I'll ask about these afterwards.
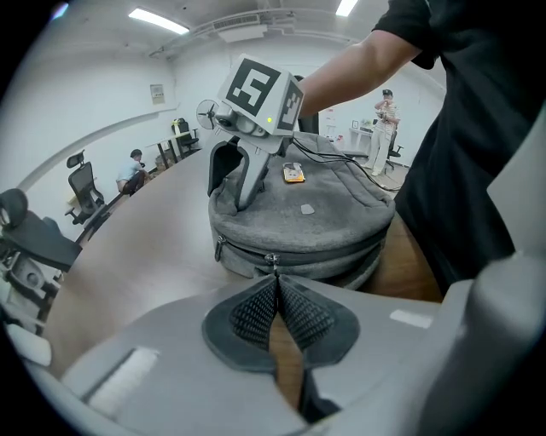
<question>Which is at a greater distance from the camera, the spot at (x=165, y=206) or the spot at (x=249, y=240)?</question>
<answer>The spot at (x=165, y=206) is farther.</answer>
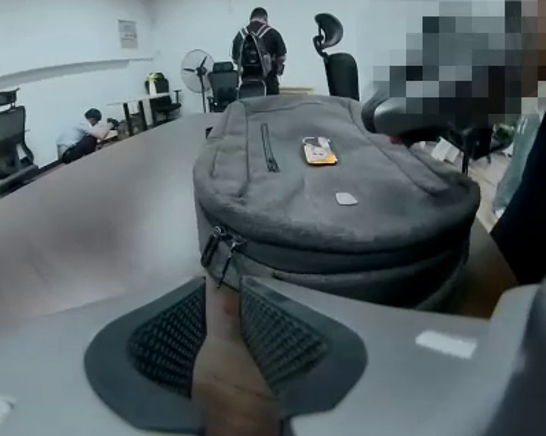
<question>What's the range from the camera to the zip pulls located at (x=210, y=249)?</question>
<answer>0.159 meters or so.</answer>
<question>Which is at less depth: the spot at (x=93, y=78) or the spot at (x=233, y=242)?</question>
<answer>The spot at (x=233, y=242) is nearer the lens.</answer>
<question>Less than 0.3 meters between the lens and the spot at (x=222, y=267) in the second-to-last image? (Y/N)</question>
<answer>Y</answer>
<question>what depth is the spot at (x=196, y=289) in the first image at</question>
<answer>Somewhere near 0.139 meters.</answer>
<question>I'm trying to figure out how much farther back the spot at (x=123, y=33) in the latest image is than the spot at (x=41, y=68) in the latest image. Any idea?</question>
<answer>Depth difference is 0.891 meters.</answer>
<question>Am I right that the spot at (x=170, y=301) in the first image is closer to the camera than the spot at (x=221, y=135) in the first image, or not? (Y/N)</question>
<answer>Y</answer>
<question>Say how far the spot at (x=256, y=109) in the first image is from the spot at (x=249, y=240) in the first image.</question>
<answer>Somewhere around 0.134 meters.</answer>
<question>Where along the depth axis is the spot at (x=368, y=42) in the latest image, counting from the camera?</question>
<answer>The camera is 2.357 meters from the spot at (x=368, y=42) in the latest image.</answer>
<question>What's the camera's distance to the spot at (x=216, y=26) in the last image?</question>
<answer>It's roughly 2.472 meters from the lens.</answer>
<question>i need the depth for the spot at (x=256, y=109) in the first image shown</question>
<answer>Maybe 0.108 meters.</answer>
